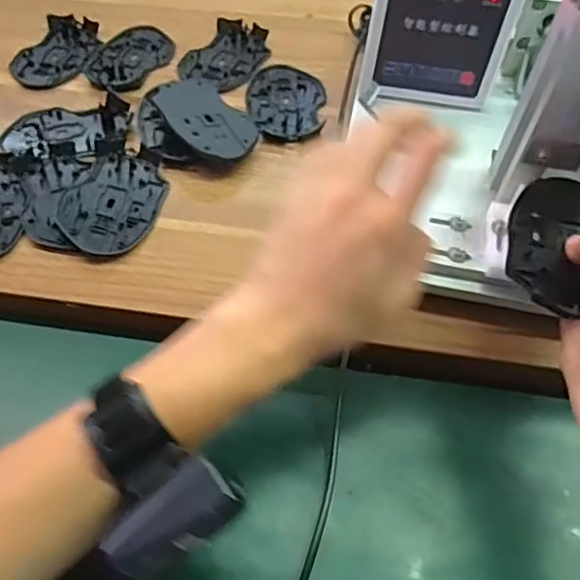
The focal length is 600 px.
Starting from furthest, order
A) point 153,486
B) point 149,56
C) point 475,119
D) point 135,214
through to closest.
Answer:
point 149,56 → point 475,119 → point 135,214 → point 153,486

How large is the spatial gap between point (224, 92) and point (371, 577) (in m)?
0.432

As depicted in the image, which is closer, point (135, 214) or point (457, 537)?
point (457, 537)

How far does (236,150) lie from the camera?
0.504m

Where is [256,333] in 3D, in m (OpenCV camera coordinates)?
(-0.019, 0.023, 0.312)

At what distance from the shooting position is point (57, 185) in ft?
1.597

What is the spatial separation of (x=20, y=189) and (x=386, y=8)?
32.8 cm

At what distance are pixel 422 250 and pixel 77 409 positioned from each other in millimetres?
206

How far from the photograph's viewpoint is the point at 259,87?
1.929 ft

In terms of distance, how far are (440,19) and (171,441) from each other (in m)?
0.387

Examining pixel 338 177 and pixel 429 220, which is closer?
pixel 338 177

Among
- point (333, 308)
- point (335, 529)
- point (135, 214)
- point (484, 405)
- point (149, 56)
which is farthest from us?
point (149, 56)

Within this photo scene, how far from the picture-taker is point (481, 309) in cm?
41.1

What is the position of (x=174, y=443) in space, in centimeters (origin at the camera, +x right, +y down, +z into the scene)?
(-5.9, 7.8, 29.7)

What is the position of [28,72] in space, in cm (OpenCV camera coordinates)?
(-26.3, -21.8, 58.5)

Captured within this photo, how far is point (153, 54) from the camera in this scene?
61.6 centimetres

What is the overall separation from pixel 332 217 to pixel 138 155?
253 mm

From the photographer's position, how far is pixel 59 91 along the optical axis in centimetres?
57.3

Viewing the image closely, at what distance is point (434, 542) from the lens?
364 mm

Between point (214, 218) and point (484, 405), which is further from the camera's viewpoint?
point (214, 218)

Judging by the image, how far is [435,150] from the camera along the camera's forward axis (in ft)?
1.033

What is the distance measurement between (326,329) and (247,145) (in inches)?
9.63

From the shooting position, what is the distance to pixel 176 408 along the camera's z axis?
30.0 centimetres
